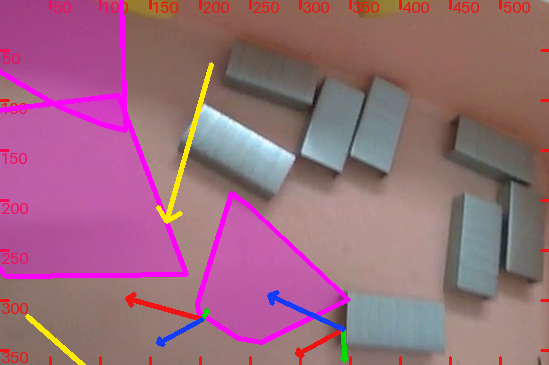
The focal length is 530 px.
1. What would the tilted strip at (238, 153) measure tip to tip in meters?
0.028
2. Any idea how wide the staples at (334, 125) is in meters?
0.013
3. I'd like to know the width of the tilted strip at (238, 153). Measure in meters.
0.014
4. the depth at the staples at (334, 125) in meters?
0.145
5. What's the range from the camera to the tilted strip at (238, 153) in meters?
0.133
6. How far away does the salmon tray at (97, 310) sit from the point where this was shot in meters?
0.117
